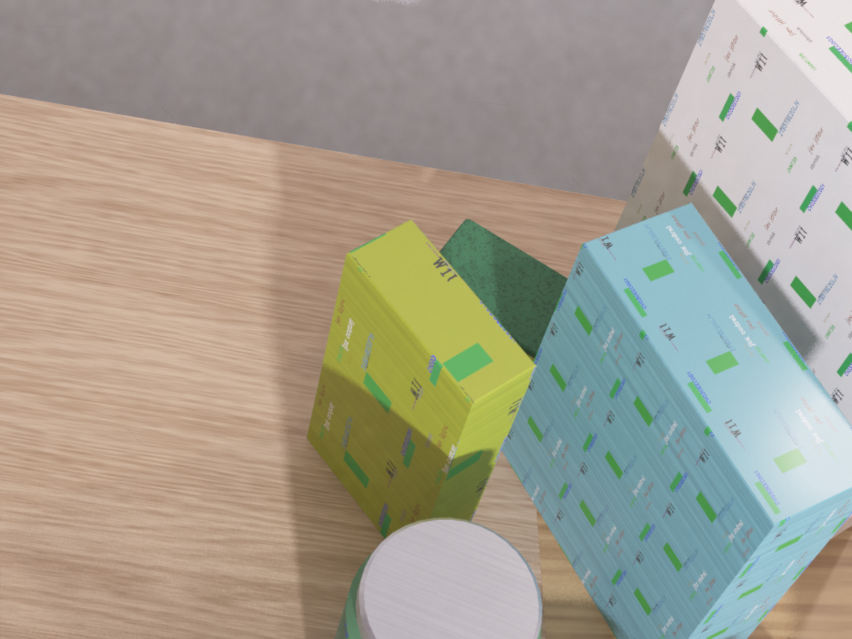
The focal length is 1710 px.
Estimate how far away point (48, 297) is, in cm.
96.3
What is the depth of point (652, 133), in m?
1.40
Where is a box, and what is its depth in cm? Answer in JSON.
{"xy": [414, 385], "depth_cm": 79.7}
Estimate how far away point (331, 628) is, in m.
0.88
